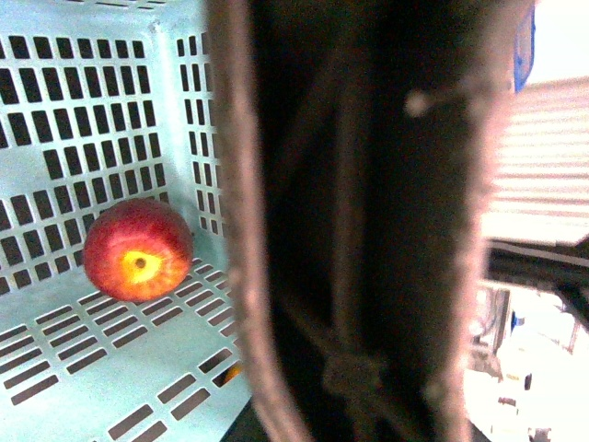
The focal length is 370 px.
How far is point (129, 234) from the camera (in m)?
0.228
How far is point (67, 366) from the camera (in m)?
0.228
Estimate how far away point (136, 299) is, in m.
0.240
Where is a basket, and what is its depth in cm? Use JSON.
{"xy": [107, 123], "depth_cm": 27.2}
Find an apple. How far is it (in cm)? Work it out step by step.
Location: (138, 248)
Edges: (83, 250), (191, 250)
Size in the image = 191 - 83 = 108 px
Real size ≈ 6.7 cm
Distance from the camera = focal length * real size / size in the image = 370 * 6.7 / 108 = 23.0 cm
